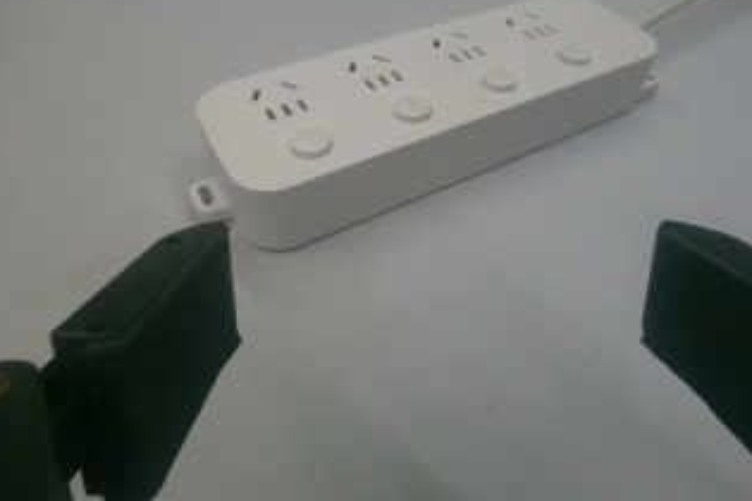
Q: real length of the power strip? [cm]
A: approx. 20.1 centimetres
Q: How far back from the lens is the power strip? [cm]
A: approx. 18.7 centimetres
